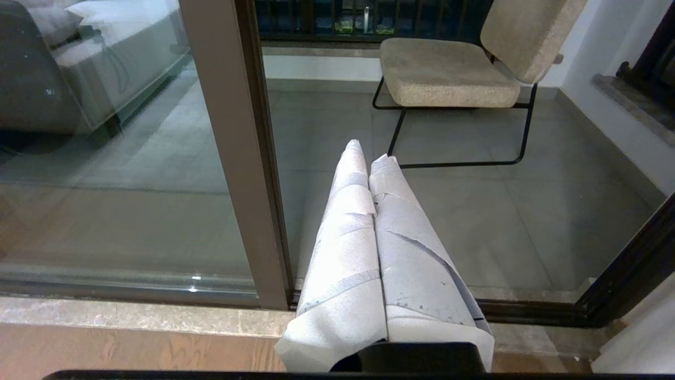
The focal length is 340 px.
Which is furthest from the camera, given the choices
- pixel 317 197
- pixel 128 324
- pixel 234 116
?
pixel 317 197

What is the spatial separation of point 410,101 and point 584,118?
3.799 feet

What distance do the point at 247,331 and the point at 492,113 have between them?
171.6 centimetres

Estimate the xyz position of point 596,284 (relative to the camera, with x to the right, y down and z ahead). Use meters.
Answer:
(0.751, 0.254, 0.989)

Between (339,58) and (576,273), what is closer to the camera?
(576,273)

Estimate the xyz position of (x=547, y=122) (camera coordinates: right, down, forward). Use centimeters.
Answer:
(115.0, -40.9, 186.7)

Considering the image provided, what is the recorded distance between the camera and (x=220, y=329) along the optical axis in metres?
1.008

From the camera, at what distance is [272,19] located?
6.860 ft

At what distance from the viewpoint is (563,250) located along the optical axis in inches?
50.46

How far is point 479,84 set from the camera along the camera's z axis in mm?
1389

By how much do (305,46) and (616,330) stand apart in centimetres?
198.3

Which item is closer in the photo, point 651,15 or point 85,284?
point 85,284

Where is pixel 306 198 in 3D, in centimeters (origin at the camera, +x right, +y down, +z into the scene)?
(-13.8, 0.7, 150.3)

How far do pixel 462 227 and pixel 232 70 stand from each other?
1097 mm

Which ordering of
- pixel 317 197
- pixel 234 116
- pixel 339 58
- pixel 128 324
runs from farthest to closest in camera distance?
pixel 339 58 → pixel 317 197 → pixel 128 324 → pixel 234 116

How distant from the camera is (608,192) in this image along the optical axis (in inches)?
58.43

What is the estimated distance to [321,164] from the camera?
1.663 m

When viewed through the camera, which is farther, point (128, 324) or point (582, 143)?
point (582, 143)

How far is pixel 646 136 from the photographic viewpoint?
146.4cm

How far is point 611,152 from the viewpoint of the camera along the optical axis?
5.380ft

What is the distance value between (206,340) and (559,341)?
102.8cm

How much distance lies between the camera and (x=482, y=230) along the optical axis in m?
1.355

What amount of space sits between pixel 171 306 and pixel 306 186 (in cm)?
73.1
